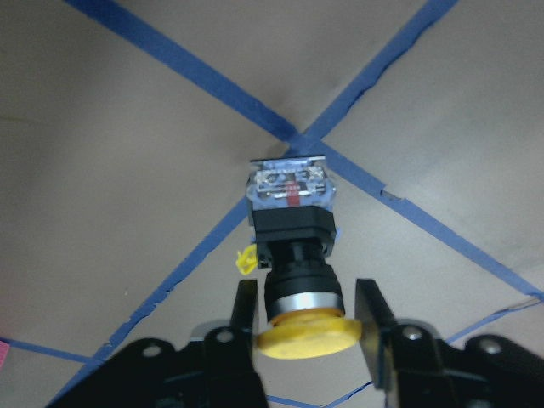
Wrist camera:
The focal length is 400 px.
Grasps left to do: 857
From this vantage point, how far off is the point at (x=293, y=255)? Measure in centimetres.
15
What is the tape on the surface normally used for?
Tape like this is normally used for masking or marking out areas on a surface.
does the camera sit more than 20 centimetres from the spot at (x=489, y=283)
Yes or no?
yes
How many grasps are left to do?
857 grasps
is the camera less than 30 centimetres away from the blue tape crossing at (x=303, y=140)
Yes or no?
yes
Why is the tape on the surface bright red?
The tape on the surface is blue, not red.
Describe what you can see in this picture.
A gripper holds a dark device with a yellow round end and a clear block at its other end, above a grey surface marked with crossing strips of blue tape.
